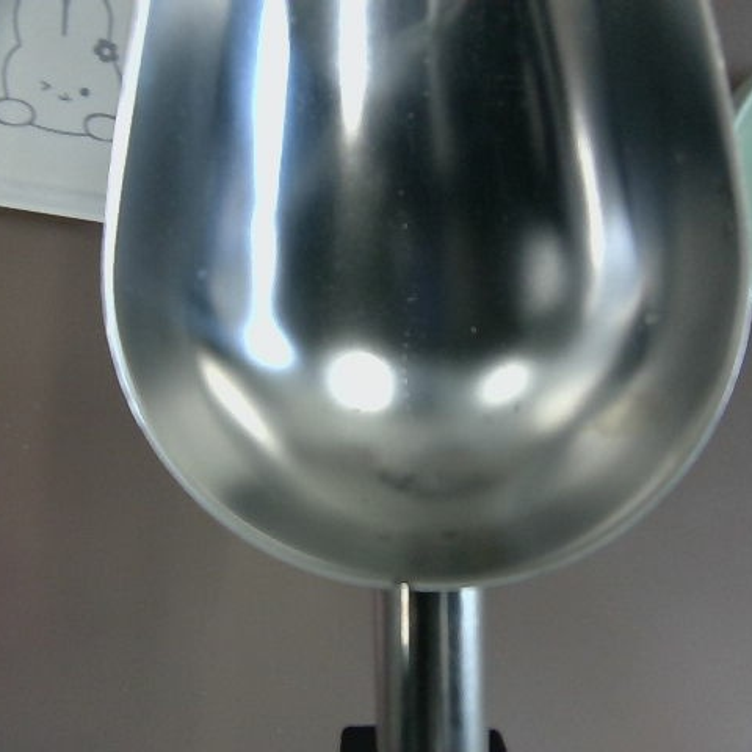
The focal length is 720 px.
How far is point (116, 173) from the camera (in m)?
0.14
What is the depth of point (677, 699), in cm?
48.2
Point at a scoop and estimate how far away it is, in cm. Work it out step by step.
Location: (428, 285)
Edge pixels: (119, 376), (733, 376)
Apparent size = 733 − 119 = 614 px
Actual size ≈ 11.8 cm
Depth = focal length × actual size ÷ apparent size = 720 × 11.8 ÷ 614 = 13.8 cm
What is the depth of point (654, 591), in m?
0.45
